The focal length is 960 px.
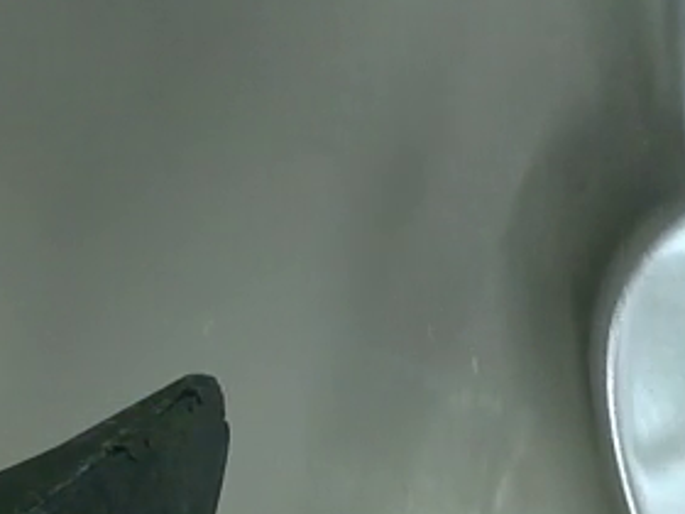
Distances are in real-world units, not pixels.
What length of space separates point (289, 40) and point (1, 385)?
101 mm

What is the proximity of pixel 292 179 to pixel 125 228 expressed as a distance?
0.128ft

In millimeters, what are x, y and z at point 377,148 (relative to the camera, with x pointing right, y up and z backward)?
(9, 26, -231)

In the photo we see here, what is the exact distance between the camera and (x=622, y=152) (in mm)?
240

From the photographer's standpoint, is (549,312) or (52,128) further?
(549,312)

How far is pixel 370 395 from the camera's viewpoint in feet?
0.78

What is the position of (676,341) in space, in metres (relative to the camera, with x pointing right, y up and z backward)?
(0.089, -0.022, -0.245)

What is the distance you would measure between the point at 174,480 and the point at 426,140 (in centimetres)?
12.9

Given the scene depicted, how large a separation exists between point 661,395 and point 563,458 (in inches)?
1.23

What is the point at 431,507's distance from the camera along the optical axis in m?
0.24

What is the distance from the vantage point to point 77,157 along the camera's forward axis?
0.728 feet

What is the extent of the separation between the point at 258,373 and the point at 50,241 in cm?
5.5

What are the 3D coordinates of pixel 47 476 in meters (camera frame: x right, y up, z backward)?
(-0.030, -0.022, -0.102)

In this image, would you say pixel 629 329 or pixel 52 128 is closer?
pixel 52 128

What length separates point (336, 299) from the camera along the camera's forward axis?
0.23 metres

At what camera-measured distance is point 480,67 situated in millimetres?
233

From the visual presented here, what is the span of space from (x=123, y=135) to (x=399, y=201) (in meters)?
0.07

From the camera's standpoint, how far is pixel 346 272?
23.3 cm

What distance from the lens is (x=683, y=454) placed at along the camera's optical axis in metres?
0.25

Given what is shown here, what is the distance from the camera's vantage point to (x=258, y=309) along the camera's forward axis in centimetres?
23.0
